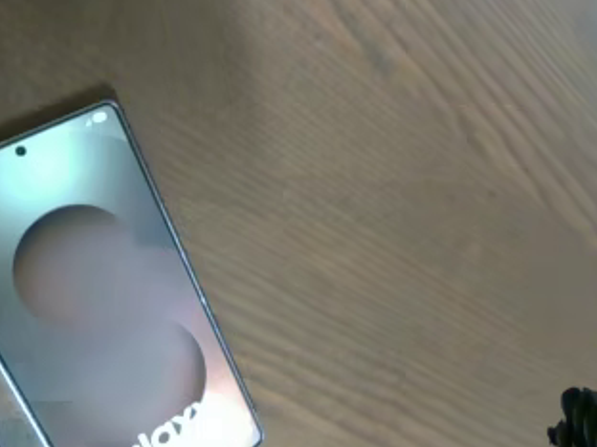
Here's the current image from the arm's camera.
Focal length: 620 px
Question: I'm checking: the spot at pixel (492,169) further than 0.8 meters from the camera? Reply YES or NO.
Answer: NO

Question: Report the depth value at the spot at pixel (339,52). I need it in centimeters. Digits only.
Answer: 30.6

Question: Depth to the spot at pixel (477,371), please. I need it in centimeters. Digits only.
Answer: 38.7

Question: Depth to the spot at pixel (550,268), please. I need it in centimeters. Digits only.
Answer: 43.0

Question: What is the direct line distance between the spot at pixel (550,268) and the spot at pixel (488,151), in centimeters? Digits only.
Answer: 10.5

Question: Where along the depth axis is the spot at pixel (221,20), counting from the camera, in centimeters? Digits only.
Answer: 26.5

